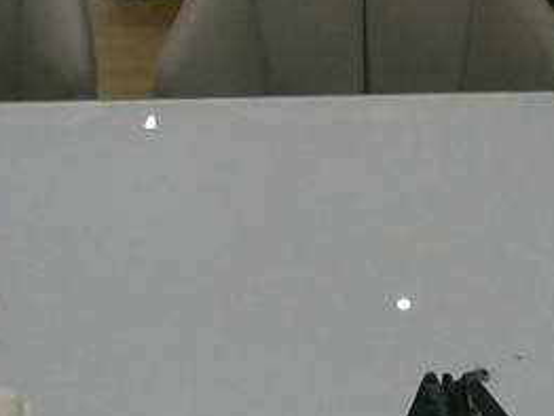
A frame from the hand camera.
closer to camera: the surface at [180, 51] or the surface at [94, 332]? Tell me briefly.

The surface at [94, 332] sits closer.

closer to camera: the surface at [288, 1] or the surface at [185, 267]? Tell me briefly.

The surface at [185, 267] sits closer.

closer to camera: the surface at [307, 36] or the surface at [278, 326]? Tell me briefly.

The surface at [278, 326] sits closer.

